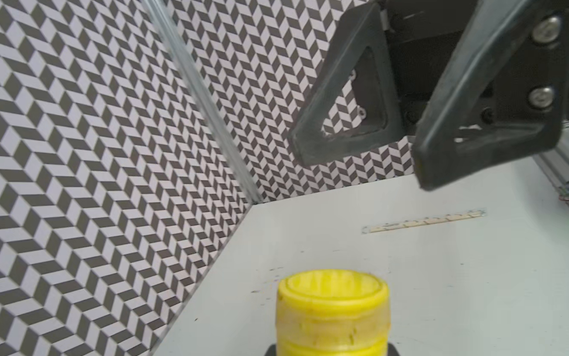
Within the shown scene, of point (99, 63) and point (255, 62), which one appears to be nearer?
point (99, 63)

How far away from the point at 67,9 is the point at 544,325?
2.681ft

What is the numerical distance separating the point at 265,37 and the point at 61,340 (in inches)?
24.90

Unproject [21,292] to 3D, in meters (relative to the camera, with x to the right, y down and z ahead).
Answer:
(-0.342, 0.142, 0.418)

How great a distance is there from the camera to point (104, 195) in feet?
1.74

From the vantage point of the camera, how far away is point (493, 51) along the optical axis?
0.08 meters

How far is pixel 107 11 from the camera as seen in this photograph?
60.4cm

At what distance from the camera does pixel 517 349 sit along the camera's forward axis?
28.0 cm

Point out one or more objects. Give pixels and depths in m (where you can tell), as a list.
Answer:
- ruler (424, 220): 0.498 m
- jar (331, 339)

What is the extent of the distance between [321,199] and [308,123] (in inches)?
23.85

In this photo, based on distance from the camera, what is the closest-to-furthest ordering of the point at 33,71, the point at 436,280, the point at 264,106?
the point at 436,280
the point at 33,71
the point at 264,106

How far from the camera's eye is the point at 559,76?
0.10 meters

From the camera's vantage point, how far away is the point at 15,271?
1.369 ft

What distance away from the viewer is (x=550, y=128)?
10.1cm

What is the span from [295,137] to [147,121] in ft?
1.94

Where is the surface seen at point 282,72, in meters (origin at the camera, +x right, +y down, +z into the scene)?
(0.004, -0.235, 0.701)

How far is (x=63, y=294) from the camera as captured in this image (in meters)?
0.45

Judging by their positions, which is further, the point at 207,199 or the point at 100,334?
the point at 207,199
